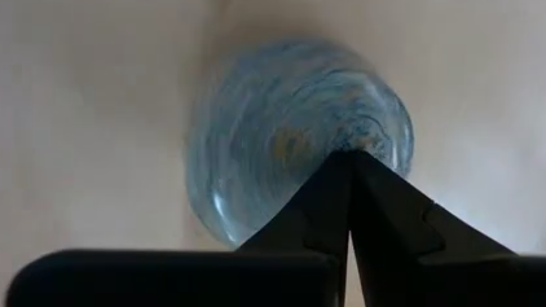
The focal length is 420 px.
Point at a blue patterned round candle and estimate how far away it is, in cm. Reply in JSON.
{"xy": [296, 102], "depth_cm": 10.4}
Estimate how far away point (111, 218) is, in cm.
12.7
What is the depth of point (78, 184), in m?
0.119
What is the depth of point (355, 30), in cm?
11.6
